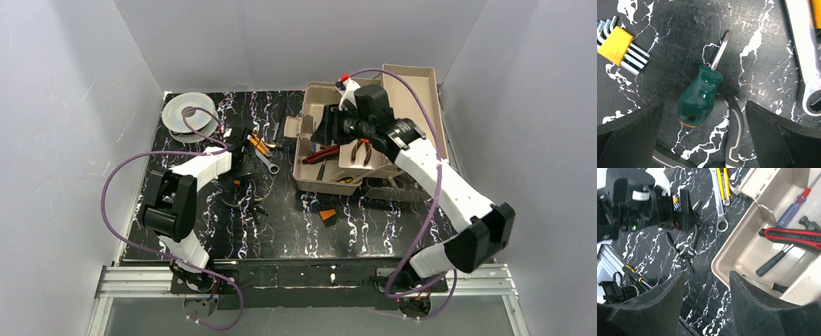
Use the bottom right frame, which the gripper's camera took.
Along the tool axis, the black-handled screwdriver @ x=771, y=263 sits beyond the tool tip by 12.3 centimeters.
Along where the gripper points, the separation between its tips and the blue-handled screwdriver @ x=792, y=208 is 20.4 centimeters.
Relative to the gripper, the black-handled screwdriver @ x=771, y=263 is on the right.
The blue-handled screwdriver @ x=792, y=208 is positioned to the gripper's right.
